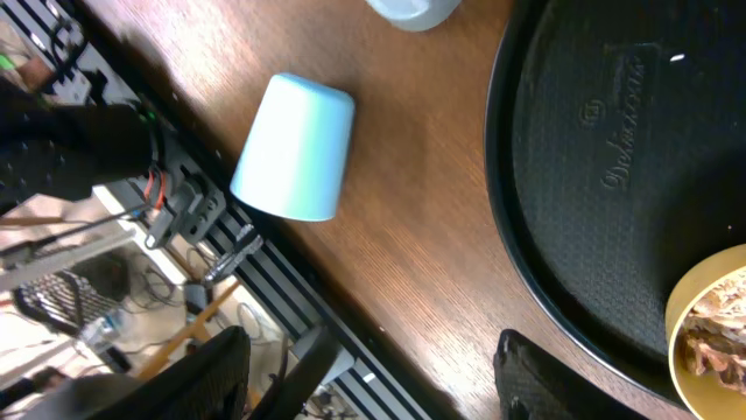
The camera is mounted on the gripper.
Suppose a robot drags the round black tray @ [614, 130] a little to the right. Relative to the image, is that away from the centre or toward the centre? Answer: away from the centre
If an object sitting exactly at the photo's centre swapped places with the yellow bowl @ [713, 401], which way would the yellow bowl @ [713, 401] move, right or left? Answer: left
